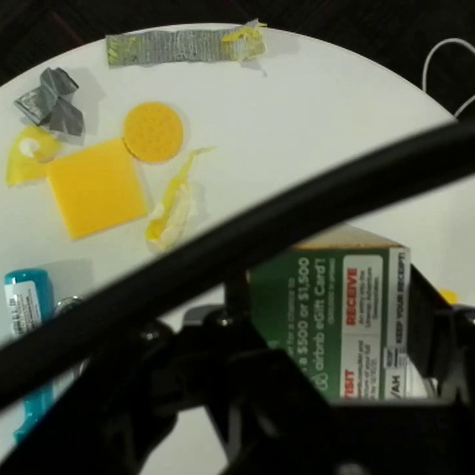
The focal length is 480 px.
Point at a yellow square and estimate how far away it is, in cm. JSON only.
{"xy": [97, 188], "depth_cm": 37.9}
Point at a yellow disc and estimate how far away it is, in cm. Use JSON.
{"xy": [154, 132], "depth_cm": 38.3}
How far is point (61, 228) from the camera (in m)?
0.382
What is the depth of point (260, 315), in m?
0.149
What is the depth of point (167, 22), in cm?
110.0
